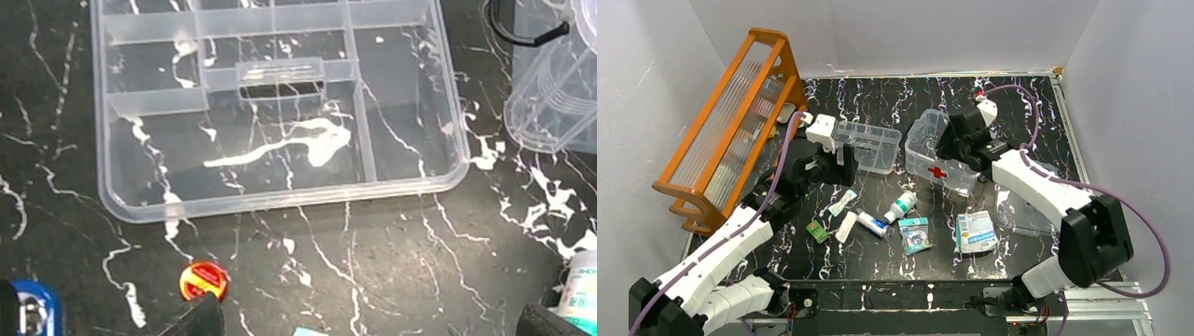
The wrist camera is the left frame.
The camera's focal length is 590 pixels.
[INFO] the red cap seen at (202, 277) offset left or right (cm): 9.2 to the left
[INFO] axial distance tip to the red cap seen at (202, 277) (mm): 109
